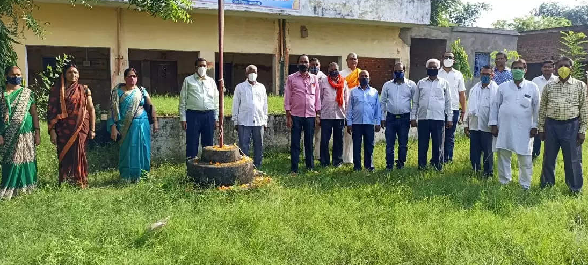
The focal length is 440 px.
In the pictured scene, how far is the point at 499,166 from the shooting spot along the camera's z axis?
18.9 ft

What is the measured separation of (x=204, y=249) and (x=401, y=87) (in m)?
4.04

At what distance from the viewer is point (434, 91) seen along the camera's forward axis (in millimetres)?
6147

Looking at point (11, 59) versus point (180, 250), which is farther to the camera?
point (11, 59)

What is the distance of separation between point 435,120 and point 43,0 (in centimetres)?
915

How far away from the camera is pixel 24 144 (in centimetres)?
524

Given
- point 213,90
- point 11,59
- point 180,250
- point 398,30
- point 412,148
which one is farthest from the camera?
point 398,30

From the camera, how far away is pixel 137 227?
3.96m

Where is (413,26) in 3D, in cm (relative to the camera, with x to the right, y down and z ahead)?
(397, -354, 1456)

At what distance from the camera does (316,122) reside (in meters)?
6.89

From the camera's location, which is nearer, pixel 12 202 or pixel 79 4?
pixel 12 202

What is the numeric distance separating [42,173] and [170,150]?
195cm

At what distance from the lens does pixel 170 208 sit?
462cm

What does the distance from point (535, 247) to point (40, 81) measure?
14.3 metres

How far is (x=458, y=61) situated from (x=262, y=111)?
9804 mm

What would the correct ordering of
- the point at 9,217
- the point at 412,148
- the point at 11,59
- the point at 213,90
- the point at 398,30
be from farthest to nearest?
the point at 398,30, the point at 412,148, the point at 213,90, the point at 11,59, the point at 9,217

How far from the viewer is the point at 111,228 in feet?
13.0

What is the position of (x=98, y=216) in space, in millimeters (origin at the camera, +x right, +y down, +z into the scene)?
(-1927, 824, 4317)

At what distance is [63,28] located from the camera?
10914mm

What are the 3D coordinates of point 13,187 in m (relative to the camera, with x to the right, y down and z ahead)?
(-3.28, 0.64, 5.14)

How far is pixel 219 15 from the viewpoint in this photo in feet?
16.9

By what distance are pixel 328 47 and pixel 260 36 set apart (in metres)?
2.35

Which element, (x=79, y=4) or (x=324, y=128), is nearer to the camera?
(x=324, y=128)
